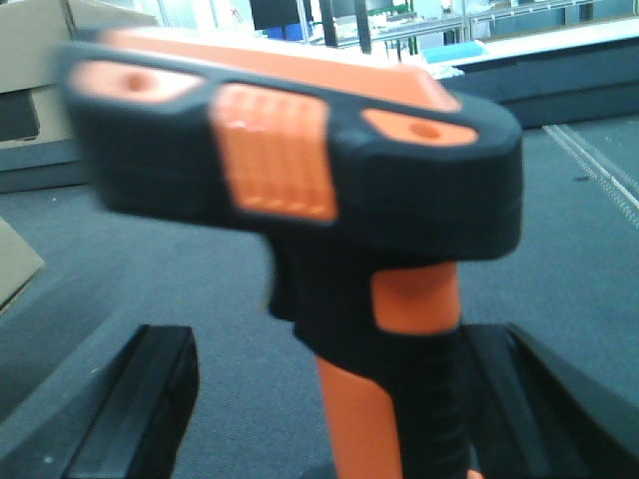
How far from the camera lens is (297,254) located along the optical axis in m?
0.11

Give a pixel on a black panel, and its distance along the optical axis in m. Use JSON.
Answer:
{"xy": [16, 117], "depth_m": 0.851}

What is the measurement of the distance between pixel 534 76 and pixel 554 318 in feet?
1.50

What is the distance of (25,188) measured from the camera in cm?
86.7

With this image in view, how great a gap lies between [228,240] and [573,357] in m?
0.33

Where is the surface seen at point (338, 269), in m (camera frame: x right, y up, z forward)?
(0.005, -0.011, 0.119)

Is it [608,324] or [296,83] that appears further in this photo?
[608,324]

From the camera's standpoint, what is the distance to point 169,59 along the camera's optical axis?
0.11 m

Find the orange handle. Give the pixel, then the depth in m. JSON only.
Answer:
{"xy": [369, 419], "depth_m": 0.132}

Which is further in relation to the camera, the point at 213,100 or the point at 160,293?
the point at 160,293

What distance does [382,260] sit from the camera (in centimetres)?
11.6

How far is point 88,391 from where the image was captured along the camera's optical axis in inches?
3.39

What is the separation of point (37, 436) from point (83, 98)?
0.06 meters

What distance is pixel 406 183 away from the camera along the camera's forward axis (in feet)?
0.33

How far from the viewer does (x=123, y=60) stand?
10.8cm

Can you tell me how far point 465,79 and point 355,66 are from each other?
61.9 centimetres

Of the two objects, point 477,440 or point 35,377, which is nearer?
point 477,440

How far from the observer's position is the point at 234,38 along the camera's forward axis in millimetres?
116

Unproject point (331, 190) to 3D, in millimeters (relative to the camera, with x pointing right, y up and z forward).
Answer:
(3, 7, 104)
